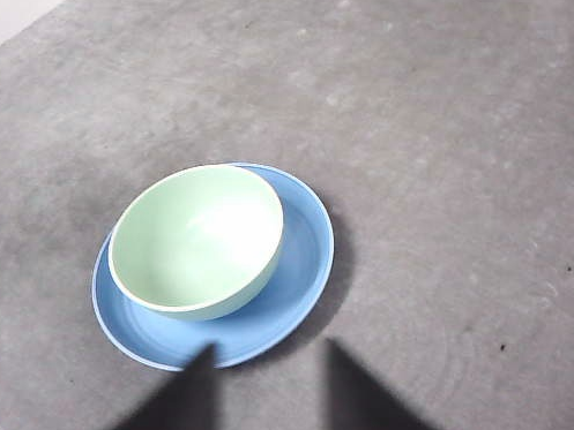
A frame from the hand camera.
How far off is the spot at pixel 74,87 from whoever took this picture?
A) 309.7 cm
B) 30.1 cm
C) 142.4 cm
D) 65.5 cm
D) 65.5 cm
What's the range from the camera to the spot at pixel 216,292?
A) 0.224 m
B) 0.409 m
B) 0.409 m
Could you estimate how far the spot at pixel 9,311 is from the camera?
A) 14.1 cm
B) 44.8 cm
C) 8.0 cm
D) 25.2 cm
B) 44.8 cm
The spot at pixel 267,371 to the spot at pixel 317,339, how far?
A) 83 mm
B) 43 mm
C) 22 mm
B) 43 mm
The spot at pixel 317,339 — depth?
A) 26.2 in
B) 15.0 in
B) 15.0 in
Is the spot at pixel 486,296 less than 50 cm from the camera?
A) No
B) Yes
B) Yes
